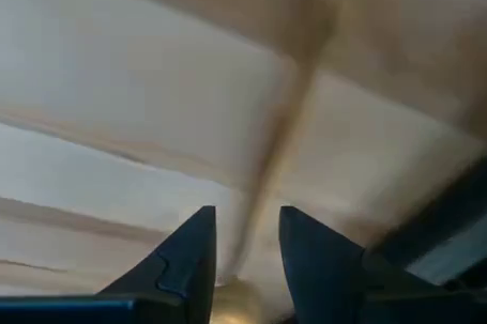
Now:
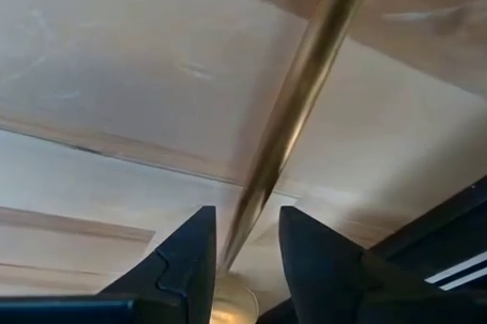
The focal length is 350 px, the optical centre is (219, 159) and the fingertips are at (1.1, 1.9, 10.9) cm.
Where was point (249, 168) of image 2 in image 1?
[252, 178]
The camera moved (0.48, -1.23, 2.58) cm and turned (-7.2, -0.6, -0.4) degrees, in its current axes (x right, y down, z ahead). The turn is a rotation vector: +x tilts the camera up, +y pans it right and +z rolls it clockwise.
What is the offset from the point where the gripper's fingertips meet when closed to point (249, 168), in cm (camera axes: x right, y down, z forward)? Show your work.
Same point in image 1: (252, 178)
Lens distortion: small
With the camera's turn undone = (252, 178) rotated by (7.2, 0.6, 0.4) degrees = (256, 134)
Shift in y = 134 − 168 = -34 px
Pixels from centre = 134 − 159 = -25 px
Depth = (focal length × move down − pixels from centre × move ahead) / shift = (350 × (-1.23) − (-25) × 2.58) / (-34) = (-430.5 − (-64.5)) / (-34) = -366 / (-34) = 10.8 cm
Right of the camera = (x − centre x) × depth / focal length = (249 − 219) × 10.8 / 350 = 0.9 cm
Down from the camera = (y − centre y) × depth / focal length = (168 − 159) × 10.8 / 350 = 0.3 cm
From the fingertips = (right, down, depth) − fingertips = (0.9, 0.3, 10.8) − (1.1, 1.9, 10.9) = (-0.2, -1.6, -0.1) cm
Between the fingers? maybe
